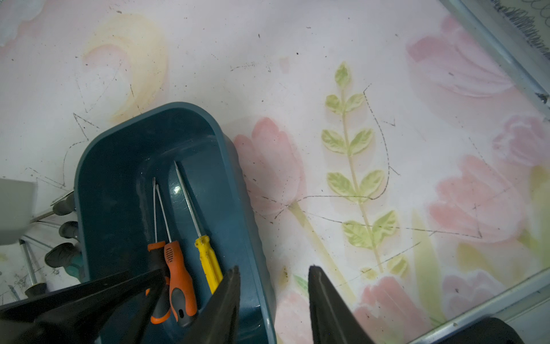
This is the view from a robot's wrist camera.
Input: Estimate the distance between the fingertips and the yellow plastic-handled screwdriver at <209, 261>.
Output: 14.5 centimeters
